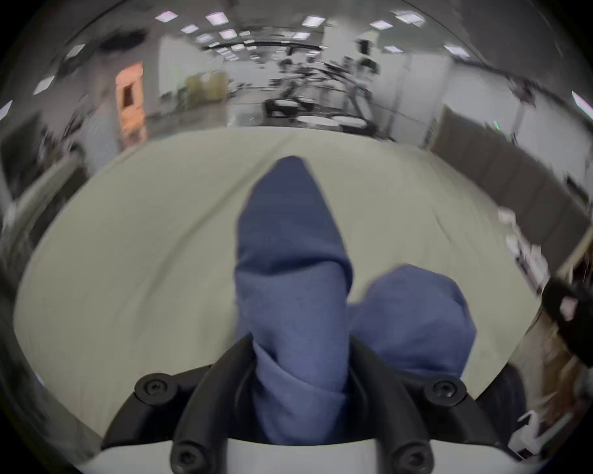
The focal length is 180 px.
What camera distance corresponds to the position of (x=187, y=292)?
216mm

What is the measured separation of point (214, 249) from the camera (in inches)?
10.70

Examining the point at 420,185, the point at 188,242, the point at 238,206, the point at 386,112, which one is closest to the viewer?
the point at 188,242

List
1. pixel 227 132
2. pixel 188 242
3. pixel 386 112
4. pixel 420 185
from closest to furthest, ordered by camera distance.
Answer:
pixel 188 242 < pixel 420 185 < pixel 227 132 < pixel 386 112

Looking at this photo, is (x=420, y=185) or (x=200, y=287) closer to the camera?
(x=200, y=287)

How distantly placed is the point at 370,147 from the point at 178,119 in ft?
18.25

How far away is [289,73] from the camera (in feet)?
8.26

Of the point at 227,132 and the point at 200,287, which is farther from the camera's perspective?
the point at 227,132

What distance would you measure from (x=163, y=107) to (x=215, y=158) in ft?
22.68

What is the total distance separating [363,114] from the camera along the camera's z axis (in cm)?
208.1

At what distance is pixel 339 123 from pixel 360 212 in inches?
89.21

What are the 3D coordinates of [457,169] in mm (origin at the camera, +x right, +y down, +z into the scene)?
(952, -401, 769)

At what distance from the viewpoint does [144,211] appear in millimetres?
333

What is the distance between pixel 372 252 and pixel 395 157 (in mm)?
649

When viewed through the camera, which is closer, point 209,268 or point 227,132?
point 209,268

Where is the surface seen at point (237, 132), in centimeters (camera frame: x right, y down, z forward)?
(-29.3, -51.2, 78.2)

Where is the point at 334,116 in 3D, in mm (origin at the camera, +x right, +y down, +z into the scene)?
(501, -1644, 2144)

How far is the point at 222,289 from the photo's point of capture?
0.740ft

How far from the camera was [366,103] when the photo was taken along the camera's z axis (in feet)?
6.48

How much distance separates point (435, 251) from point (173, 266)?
472mm

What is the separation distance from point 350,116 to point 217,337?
2.82 metres

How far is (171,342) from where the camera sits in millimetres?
166

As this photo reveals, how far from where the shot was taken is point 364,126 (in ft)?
6.79
